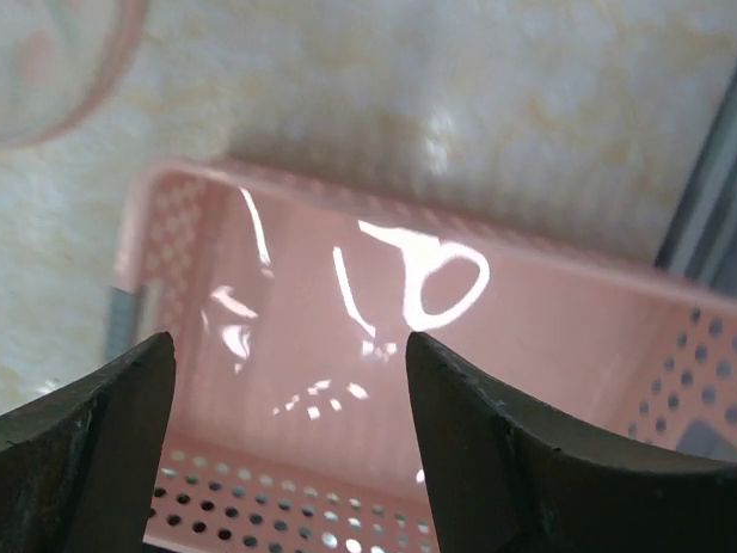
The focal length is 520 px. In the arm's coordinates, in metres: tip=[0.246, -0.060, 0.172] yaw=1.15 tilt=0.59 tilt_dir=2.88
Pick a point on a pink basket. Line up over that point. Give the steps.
Pink basket: at (290, 270)
Spot straight below the gripper: (323, 231)
Error right in the image ~ -0.019 m
Error up in the image ~ -0.024 m
Image right, in the arm's axes = (cos(yaw), sin(yaw)) = (cos(1.15), sin(1.15)) = (0.408, 0.913)
Image up, in the arm's axes = (-sin(yaw), cos(yaw)) = (-0.913, 0.408)
Move = error right * image right + error up * image up = -0.019 * (0.408, 0.913) + (-0.024) * (-0.913, 0.408) = (0.014, -0.027) m
Goal = tip + move = (0.246, -0.060) + (0.014, -0.027) = (0.260, -0.087) m
Length of the move = sqrt(0.014**2 + (-0.027)**2) = 0.030 m
Lined up already (within 0.02 m)? 0.030 >= 0.02, so no
